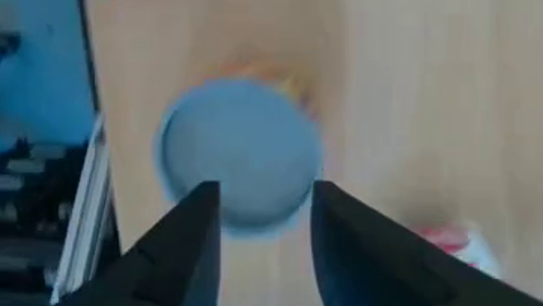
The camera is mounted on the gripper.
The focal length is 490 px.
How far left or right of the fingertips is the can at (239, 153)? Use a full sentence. The TCP must translate sideways to align with the can at (239, 153), by 6 millimeters left.
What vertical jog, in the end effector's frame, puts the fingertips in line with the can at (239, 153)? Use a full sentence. In the end effector's frame, the vertical correction needed to align with the can at (239, 153) is 24 millimeters down.
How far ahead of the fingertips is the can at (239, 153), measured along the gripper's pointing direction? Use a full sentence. Only counting the approach direction, the can at (239, 153) is forward of the fingertip plane by 75 millimeters.
